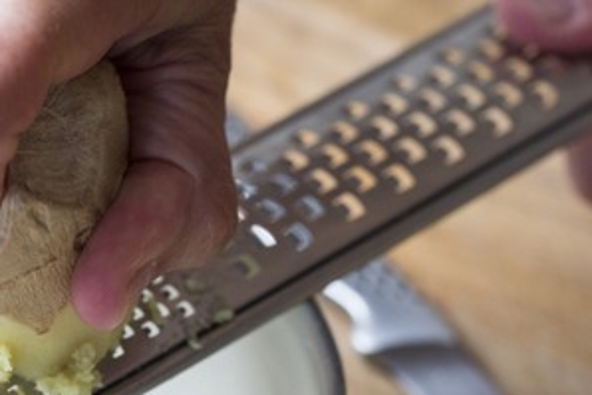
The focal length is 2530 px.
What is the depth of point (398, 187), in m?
0.589
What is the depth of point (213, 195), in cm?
52.2
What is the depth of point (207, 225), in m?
0.523
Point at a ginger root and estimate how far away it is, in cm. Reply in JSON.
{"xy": [42, 245], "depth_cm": 48.8}
